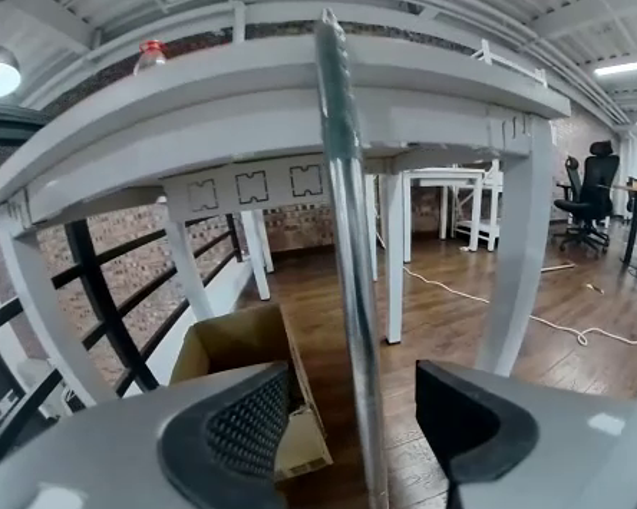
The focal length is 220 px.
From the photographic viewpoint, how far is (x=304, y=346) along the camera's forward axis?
92.0 cm

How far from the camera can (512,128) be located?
0.518 feet

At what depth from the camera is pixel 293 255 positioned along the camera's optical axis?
2.11 m

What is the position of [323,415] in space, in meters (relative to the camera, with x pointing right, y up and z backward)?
(0.003, -0.503, -0.583)

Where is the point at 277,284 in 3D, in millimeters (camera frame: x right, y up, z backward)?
(-300, -218, -1567)

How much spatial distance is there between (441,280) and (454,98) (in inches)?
53.70

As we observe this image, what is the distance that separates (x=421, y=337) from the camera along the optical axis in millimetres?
834

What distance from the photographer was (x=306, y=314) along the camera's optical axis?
1156 millimetres

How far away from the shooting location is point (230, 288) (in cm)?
134.3

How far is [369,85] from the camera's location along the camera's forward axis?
0.453ft

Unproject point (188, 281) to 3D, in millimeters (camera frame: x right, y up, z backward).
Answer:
(-442, -89, -690)

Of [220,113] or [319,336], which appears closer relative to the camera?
[220,113]

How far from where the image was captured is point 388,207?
2.255 feet

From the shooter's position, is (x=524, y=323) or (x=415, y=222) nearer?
(x=524, y=323)

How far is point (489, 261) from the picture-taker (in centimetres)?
142.7

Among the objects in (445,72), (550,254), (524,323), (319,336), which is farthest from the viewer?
(550,254)

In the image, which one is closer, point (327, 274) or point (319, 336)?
point (319, 336)

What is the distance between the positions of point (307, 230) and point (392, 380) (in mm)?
1603

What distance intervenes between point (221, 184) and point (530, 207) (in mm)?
587

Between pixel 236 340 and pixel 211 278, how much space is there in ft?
2.41

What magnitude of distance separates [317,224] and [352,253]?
197.0cm

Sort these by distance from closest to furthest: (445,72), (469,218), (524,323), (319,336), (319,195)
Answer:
(445,72)
(524,323)
(319,195)
(319,336)
(469,218)

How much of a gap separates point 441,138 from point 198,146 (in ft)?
0.68
